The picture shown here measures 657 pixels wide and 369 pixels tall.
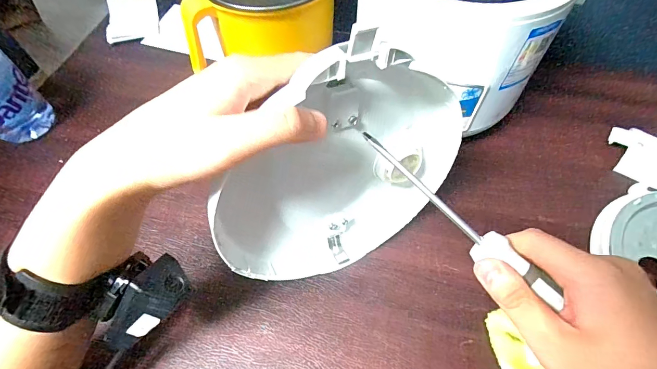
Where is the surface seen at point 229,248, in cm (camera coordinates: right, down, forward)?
(-7.3, 4.8, 26.1)

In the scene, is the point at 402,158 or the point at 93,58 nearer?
the point at 402,158

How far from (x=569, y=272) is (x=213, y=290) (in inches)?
11.63

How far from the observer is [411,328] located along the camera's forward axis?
1.062 ft

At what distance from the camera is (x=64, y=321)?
204mm

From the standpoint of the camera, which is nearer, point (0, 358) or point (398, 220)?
point (0, 358)

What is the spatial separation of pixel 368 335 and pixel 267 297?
4.01 inches

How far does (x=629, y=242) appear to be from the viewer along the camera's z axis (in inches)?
13.91

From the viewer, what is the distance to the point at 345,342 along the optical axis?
0.316 m

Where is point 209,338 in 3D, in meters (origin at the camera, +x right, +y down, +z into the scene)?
(-0.109, 0.141, 0.321)

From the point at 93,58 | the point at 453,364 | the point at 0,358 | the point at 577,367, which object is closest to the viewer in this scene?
the point at 577,367

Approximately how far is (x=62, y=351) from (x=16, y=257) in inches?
2.83

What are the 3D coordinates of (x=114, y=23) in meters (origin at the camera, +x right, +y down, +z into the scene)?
(-0.347, -0.262, 0.568)

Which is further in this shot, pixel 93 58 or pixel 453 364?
pixel 93 58

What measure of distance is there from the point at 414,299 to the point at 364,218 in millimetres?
92

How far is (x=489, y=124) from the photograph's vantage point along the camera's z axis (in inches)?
15.85

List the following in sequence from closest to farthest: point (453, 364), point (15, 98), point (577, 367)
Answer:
point (577, 367), point (453, 364), point (15, 98)

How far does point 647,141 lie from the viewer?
1.418 feet

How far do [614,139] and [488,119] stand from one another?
172 mm

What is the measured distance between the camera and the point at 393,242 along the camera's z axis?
1.209 ft

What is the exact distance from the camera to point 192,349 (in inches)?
12.44

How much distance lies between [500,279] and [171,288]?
196mm

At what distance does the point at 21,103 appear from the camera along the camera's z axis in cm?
41.6
